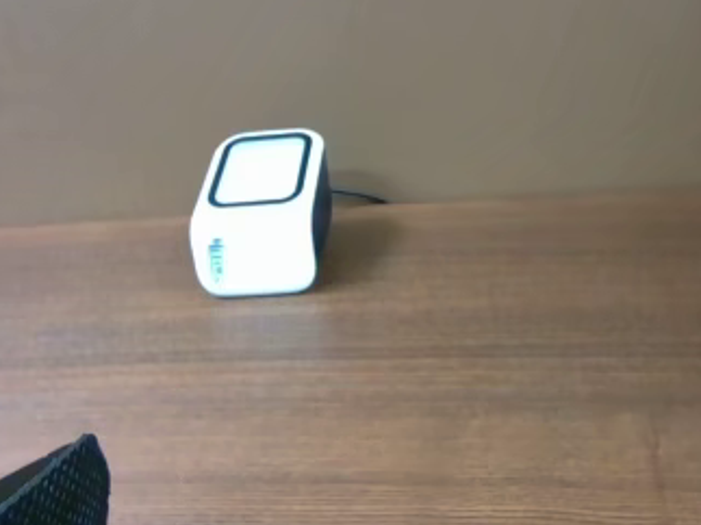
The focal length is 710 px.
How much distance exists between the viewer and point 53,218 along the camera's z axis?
73.5 centimetres

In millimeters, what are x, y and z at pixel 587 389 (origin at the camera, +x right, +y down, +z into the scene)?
(134, 71, 386)

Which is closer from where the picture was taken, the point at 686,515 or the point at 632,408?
the point at 686,515

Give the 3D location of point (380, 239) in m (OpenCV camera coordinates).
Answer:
(0.028, -0.020, 0.589)

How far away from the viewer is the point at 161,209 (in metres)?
0.71

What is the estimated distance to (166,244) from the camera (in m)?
0.65

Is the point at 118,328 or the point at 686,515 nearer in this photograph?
the point at 686,515

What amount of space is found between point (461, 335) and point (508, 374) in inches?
1.99

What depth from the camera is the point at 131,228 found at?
2.262 ft

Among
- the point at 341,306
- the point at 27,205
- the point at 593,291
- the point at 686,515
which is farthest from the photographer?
the point at 27,205

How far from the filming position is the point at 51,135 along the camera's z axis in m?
0.69

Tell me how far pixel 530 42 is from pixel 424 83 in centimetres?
9.6

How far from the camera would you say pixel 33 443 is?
16.98 inches

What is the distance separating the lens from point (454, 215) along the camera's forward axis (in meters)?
0.61

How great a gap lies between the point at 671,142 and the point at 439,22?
0.734 feet

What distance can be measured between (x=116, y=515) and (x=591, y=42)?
18.35 inches

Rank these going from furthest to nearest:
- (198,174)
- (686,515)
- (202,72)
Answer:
(198,174)
(202,72)
(686,515)

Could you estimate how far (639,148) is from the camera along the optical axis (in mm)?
580

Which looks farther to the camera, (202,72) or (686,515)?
(202,72)

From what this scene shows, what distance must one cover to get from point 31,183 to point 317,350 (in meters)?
0.40

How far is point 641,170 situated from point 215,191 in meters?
0.36

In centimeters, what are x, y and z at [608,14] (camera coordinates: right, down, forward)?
(20.7, -19.9, 53.0)

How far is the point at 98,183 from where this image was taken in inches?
27.72
